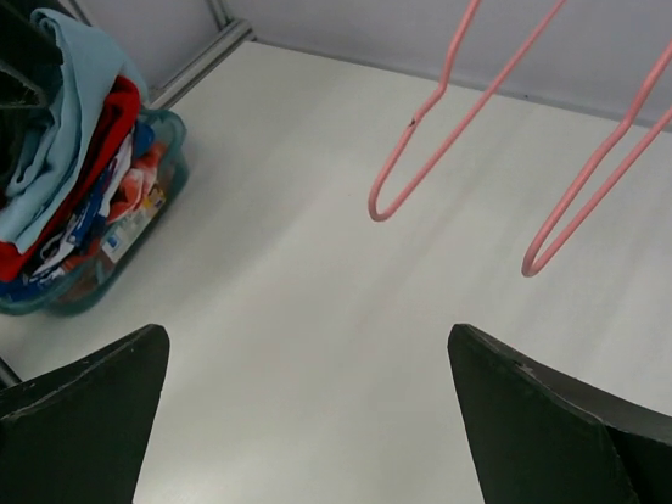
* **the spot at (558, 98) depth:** 69 centimetres.
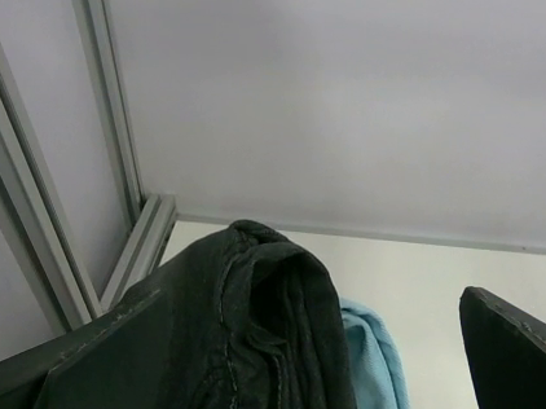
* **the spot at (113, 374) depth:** 11 centimetres.
